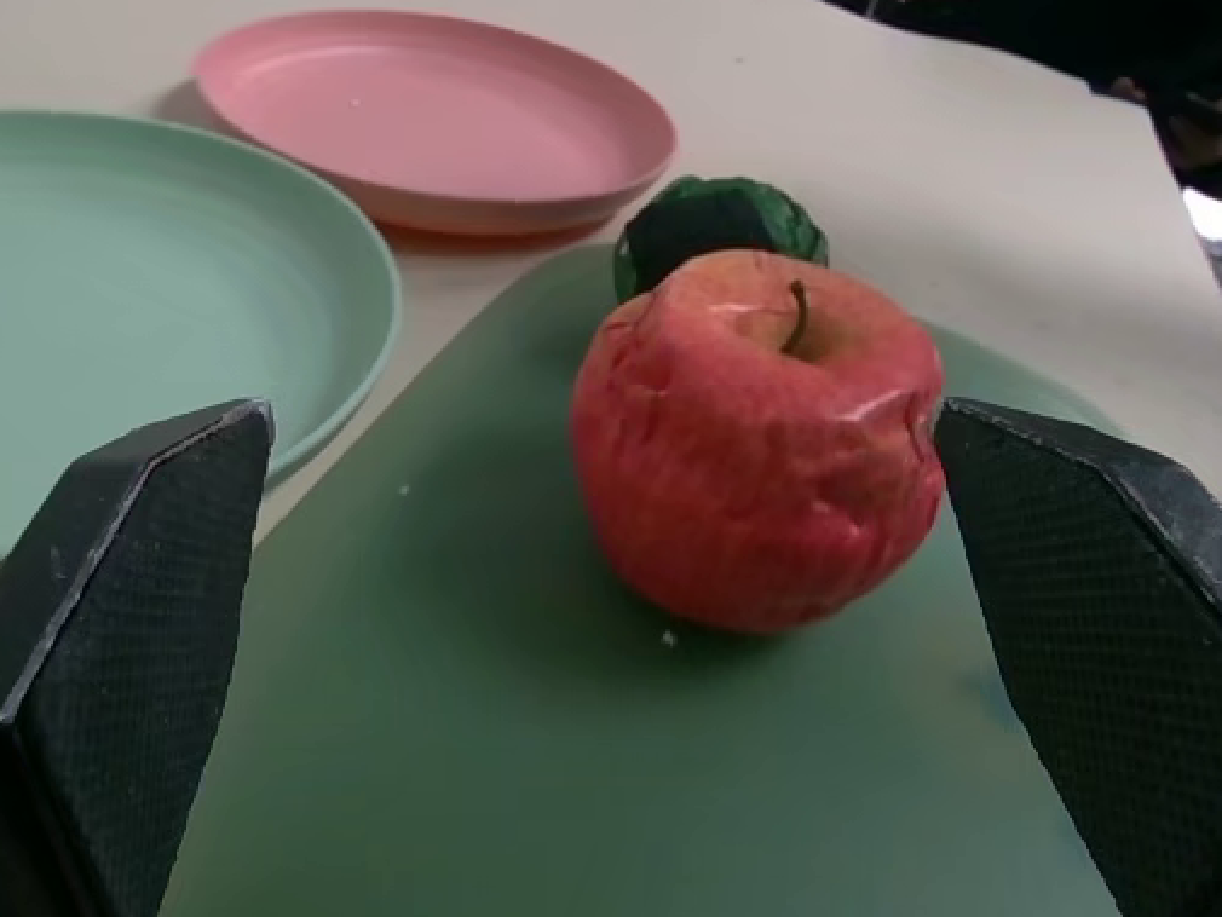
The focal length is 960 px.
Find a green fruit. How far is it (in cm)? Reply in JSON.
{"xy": [695, 218], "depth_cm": 26.3}
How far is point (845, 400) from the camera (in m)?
0.17
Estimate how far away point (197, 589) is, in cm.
8.0
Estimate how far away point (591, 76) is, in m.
0.45
